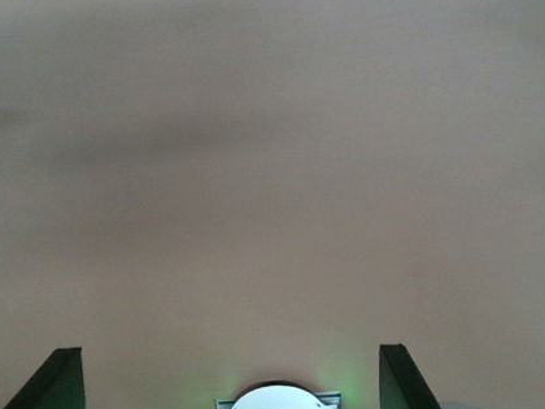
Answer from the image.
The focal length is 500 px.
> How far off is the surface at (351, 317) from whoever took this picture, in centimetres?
68.8 cm.
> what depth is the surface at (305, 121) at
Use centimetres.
55.5 cm.
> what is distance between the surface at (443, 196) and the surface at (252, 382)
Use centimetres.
38.0 cm.
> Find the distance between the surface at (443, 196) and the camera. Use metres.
0.603 m.
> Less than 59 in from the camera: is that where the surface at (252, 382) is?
Yes.
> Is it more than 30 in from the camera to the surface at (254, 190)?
No.
